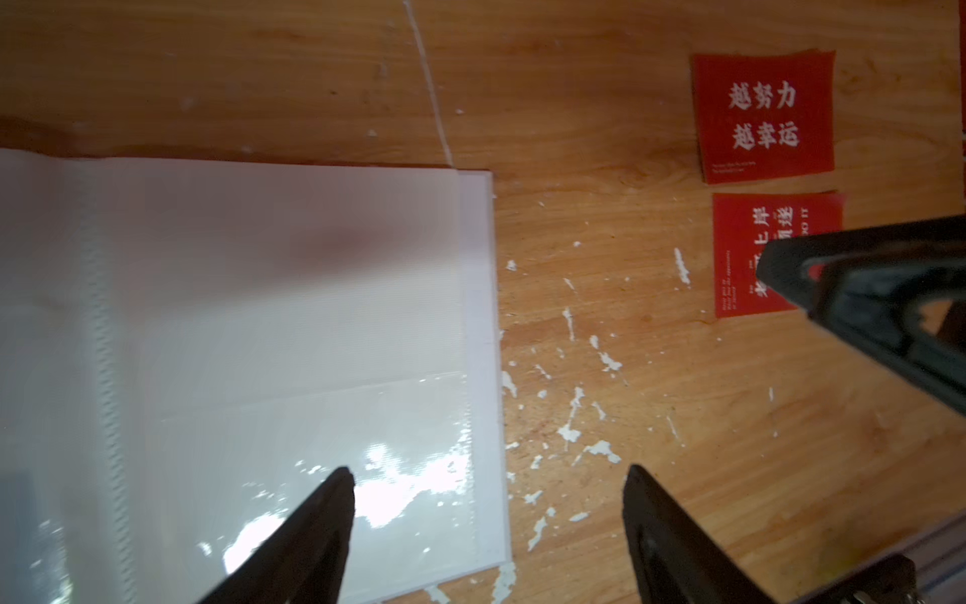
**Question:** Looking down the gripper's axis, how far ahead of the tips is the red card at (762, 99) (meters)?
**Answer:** roughly 0.259 m

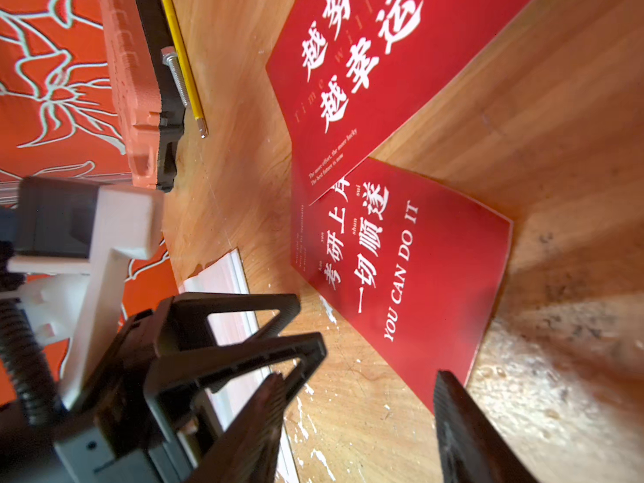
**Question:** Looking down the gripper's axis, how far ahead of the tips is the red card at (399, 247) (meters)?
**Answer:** roughly 0.049 m

